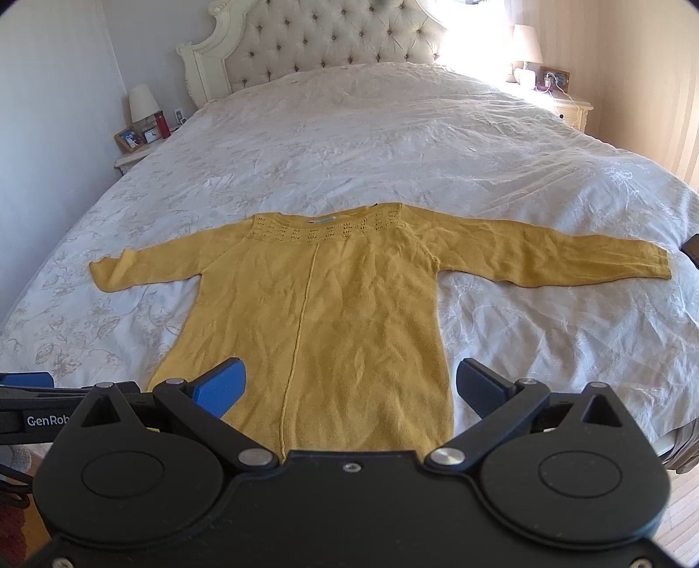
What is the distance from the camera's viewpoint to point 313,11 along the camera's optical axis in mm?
1262

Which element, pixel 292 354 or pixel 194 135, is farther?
pixel 194 135

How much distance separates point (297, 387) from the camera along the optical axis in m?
0.37

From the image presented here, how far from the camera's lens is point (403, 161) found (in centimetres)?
74.2

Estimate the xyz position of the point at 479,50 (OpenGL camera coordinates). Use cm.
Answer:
(71.6, 134.9, -139.9)

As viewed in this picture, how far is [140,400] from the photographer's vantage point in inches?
3.01

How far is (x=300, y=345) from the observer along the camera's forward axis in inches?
16.15

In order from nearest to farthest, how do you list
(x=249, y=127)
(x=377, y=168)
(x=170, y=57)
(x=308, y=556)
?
(x=308, y=556) → (x=377, y=168) → (x=249, y=127) → (x=170, y=57)

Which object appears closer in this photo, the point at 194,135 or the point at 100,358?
the point at 100,358

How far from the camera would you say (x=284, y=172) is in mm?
776

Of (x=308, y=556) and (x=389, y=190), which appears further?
(x=389, y=190)

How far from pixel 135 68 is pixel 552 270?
2.41 meters

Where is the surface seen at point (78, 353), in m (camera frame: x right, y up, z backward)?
(-0.490, -0.120, -0.419)

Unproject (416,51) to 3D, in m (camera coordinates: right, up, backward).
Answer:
(0.343, 1.280, -1.418)

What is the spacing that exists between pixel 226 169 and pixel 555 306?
2.919 feet

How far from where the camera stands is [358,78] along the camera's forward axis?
129.1 centimetres

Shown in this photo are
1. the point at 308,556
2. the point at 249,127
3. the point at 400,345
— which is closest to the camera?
the point at 308,556

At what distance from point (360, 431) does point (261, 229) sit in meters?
0.43

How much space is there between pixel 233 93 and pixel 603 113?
2373mm

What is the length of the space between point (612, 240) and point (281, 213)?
613 mm

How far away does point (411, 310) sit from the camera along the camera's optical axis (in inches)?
16.38

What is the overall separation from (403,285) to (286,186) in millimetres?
411

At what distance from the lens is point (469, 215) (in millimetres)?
561
